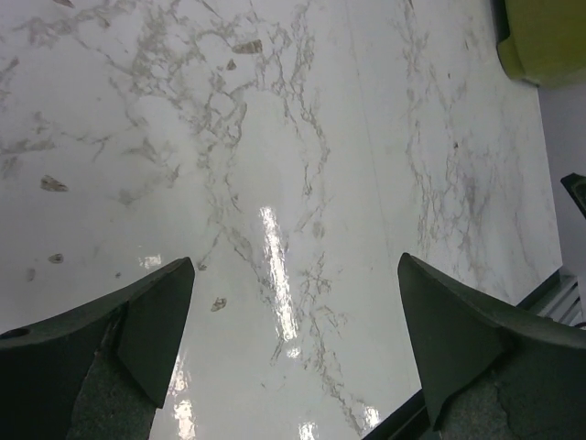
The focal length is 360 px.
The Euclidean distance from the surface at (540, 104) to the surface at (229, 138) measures 69.2 centimetres.
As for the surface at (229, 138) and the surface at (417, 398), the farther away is the surface at (417, 398).
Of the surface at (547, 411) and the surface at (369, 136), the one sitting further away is the surface at (369, 136).
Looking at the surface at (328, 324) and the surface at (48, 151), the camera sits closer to the surface at (48, 151).
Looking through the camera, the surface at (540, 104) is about 67.0 centimetres away.
